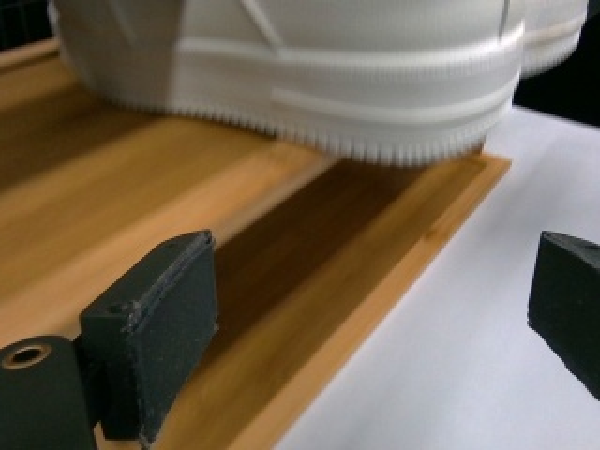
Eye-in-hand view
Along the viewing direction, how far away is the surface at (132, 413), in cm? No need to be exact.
7 cm

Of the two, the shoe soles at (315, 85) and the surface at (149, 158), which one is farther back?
the surface at (149, 158)

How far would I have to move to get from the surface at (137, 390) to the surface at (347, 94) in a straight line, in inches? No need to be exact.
5 in

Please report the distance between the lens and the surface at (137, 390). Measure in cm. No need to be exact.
7 cm

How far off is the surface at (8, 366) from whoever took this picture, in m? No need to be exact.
0.06 m

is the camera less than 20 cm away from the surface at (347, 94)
yes

